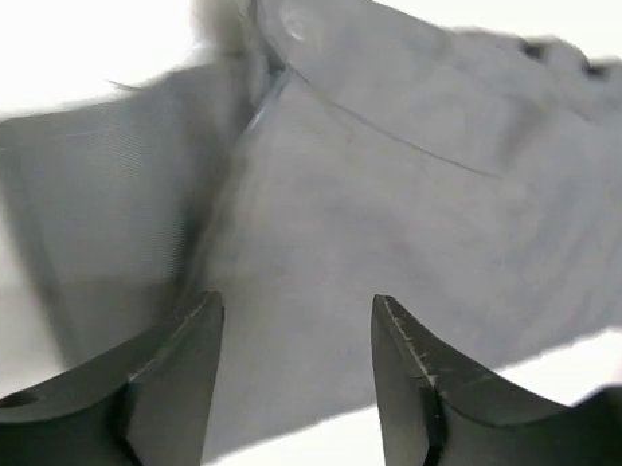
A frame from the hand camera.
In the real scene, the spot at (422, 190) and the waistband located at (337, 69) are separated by 76 mm, point to point.
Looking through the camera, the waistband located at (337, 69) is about 198 mm away.
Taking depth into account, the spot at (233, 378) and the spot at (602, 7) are 301 mm apart.
